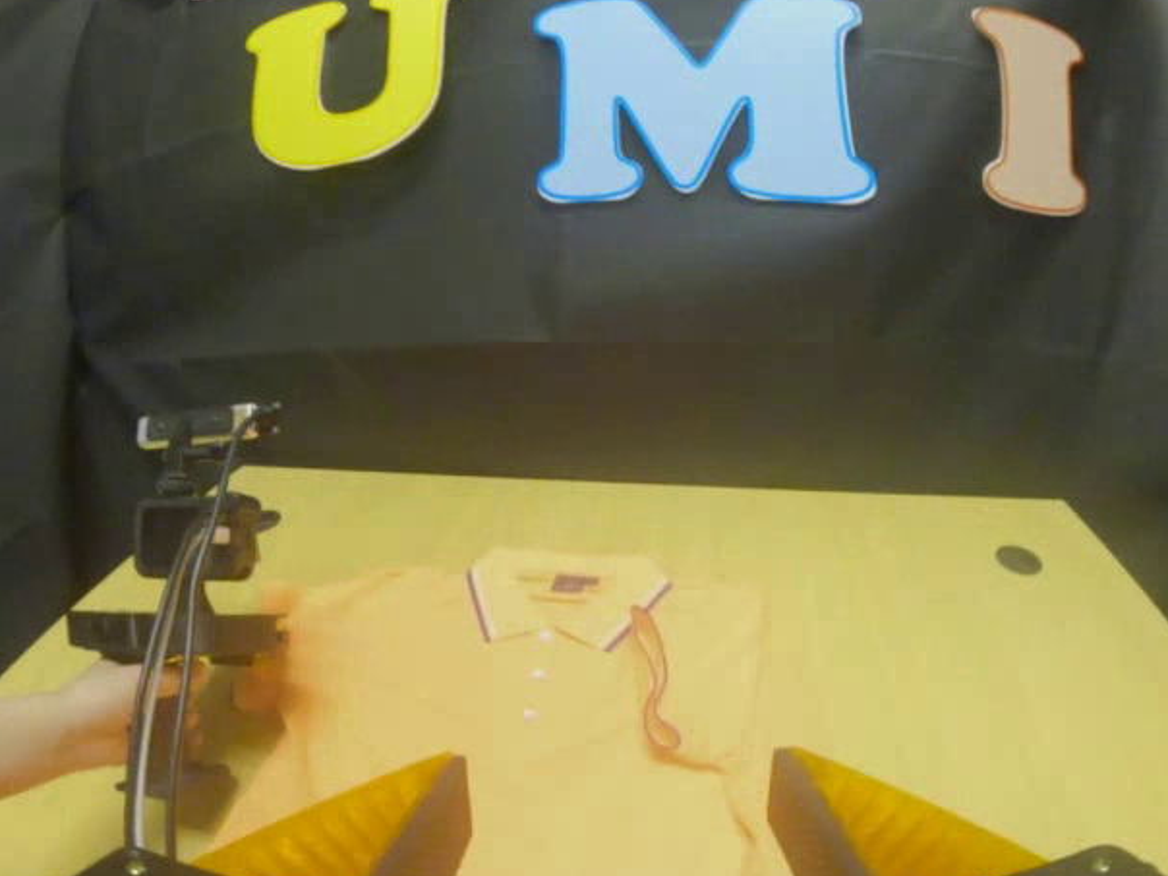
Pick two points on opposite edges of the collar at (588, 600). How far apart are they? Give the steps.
Actual span ≈ 15.8 cm
Endpoints: (471, 594), (655, 604)
Span in the image = √((655 - 471)² + (604 - 594)²) = 184 px
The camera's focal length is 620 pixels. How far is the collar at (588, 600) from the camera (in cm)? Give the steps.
Depth = focal length × actual span / span in the image = 620 × 15.8 / 184 = 53.2 cm
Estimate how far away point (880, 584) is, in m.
0.527
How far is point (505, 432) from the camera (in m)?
0.717
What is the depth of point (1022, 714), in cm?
36.7
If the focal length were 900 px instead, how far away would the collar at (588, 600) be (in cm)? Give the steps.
Depth = focal length × actual span / span in the image = 900 × 15.8 / 184 = 77.3 cm
